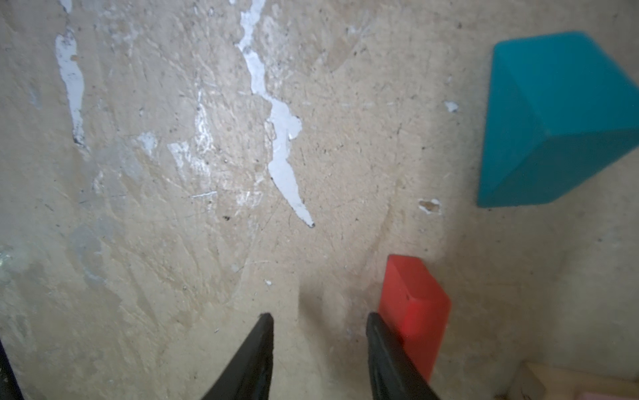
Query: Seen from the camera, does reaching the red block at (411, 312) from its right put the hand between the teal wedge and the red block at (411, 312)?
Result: yes
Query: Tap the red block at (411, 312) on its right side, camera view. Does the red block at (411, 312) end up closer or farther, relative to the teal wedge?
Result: farther
